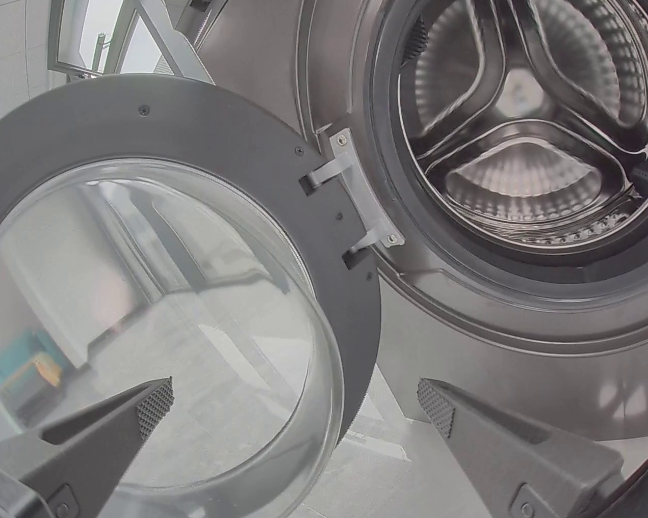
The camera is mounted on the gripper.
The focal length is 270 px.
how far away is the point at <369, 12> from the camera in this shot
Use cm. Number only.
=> 14.8
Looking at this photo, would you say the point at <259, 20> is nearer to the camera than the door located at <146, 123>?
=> Nope.
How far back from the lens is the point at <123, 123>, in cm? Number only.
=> 13.6
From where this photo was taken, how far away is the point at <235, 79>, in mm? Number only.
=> 252
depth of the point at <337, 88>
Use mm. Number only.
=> 209
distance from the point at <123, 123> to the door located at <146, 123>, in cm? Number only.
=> 1.6
